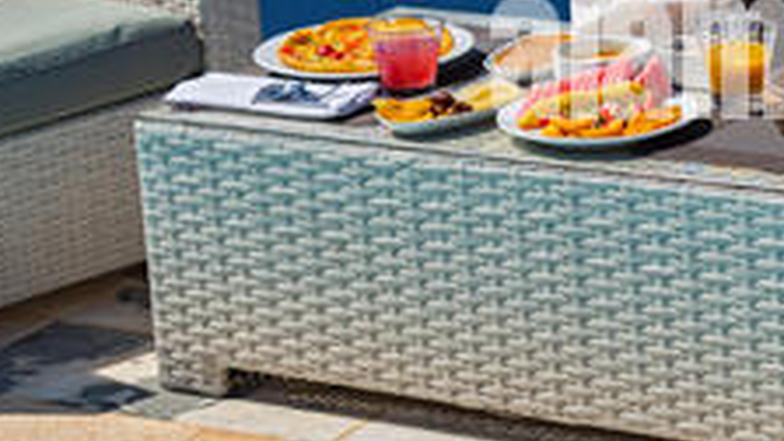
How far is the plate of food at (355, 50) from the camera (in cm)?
334.5
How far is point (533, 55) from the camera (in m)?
3.240
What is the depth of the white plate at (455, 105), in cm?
303.3
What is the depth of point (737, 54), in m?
3.092
